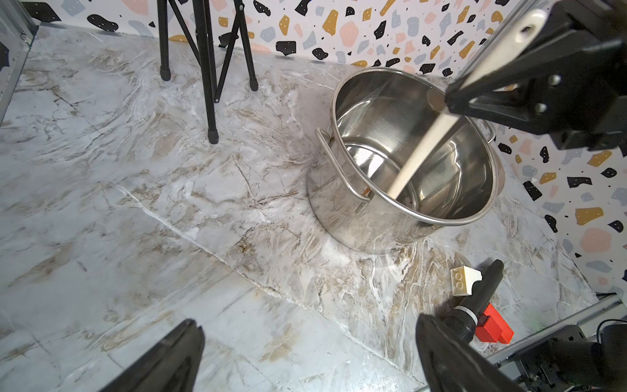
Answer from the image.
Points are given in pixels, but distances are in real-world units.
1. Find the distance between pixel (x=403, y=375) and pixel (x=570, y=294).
approximately 0.477m
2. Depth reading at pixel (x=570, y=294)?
approximately 0.494m
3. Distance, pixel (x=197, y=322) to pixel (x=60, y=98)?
approximately 0.416m
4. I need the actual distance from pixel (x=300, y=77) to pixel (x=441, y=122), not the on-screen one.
approximately 0.444m
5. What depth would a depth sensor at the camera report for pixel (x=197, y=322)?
approximately 0.290m
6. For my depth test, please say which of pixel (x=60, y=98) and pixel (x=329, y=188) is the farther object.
pixel (x=60, y=98)
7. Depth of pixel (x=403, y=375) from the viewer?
approximately 0.332m
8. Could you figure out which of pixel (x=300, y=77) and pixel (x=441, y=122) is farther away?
pixel (x=300, y=77)
